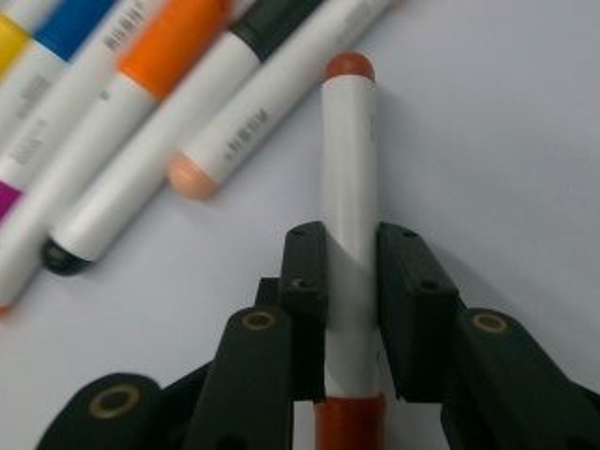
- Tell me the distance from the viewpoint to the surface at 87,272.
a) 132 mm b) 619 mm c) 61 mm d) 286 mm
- a)
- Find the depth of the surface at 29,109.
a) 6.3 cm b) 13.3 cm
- b)
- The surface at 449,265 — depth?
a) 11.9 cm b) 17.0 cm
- a)
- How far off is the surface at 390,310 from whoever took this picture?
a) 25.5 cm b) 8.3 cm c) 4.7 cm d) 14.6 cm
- b)
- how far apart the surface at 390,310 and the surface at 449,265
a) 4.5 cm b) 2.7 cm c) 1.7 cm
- a)
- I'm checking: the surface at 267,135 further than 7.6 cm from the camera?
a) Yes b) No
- a)
